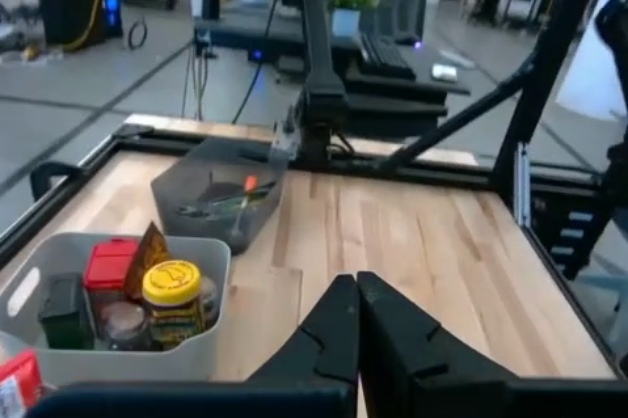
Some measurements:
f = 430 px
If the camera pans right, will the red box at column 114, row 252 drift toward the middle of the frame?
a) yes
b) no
b

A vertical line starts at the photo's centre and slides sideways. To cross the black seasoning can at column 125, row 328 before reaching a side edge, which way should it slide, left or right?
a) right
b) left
b

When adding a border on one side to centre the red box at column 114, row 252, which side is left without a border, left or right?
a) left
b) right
b

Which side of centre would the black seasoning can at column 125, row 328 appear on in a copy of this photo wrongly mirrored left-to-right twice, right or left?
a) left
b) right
a

